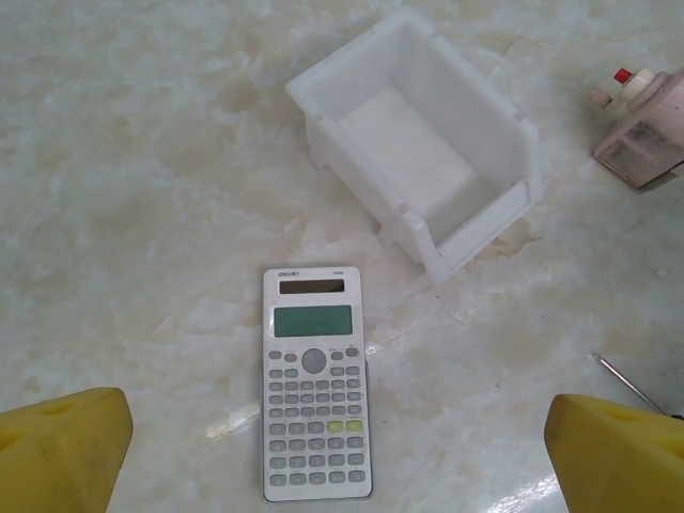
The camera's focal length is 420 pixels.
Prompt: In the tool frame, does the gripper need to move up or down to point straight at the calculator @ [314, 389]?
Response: For pointing at the calculator @ [314, 389], the required vertical shift in the gripper's own frame is down.

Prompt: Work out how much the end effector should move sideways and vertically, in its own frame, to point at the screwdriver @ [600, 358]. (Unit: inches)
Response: To line the gripper up with the screwdriver @ [600, 358] in its own frame, it should move 8.4 in to the right and 5.8 in down.

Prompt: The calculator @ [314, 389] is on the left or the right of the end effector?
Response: Hmm, left.

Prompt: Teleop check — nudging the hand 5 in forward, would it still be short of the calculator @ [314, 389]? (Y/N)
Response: Y

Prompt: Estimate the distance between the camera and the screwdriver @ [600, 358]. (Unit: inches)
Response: Approximately 13.3 in.

